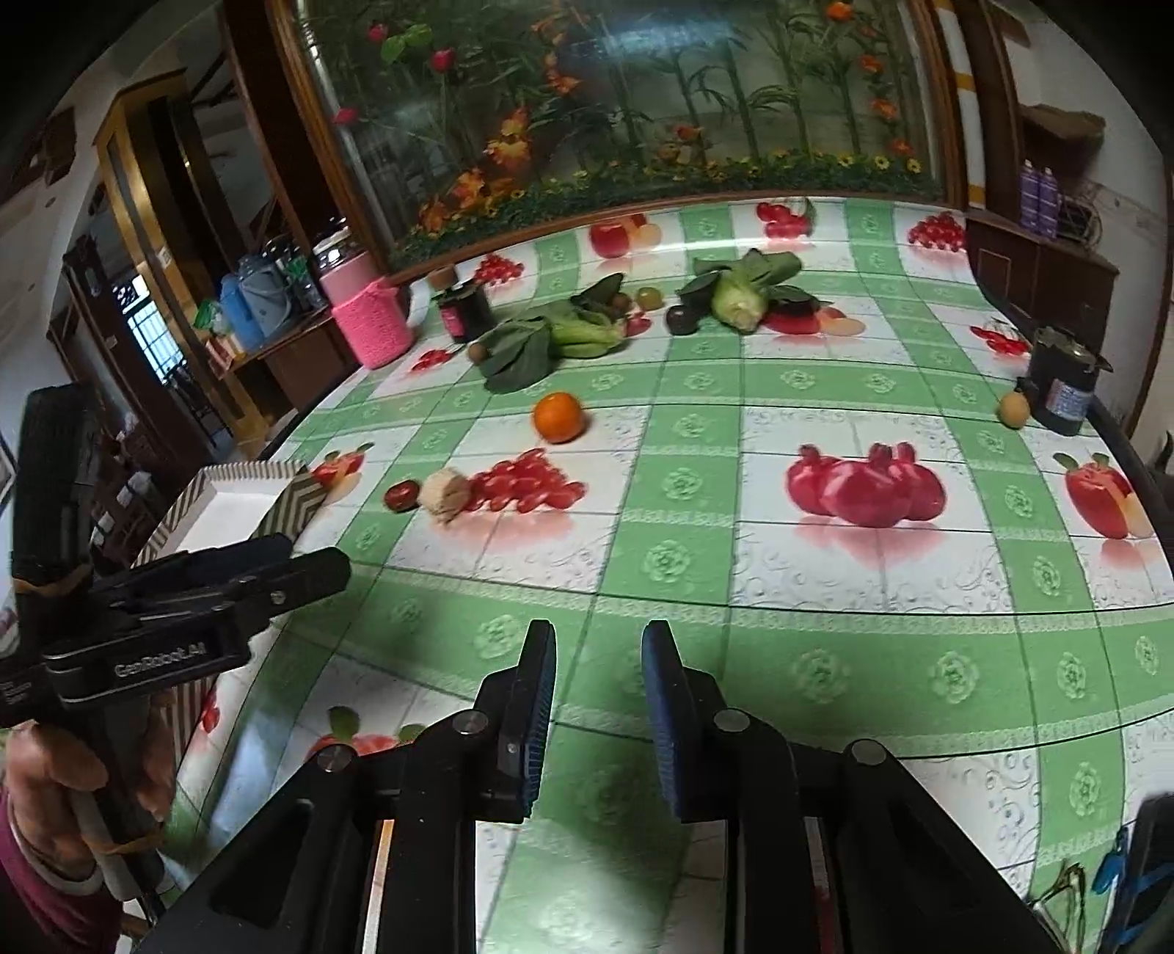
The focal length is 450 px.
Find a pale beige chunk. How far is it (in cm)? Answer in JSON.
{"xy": [442, 494], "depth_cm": 24.5}
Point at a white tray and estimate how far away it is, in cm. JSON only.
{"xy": [221, 507], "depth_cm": 36.4}
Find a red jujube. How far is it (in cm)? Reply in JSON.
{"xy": [402, 496], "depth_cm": 27.3}
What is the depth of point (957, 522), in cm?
16.7
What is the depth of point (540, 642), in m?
0.108
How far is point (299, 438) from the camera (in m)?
0.438
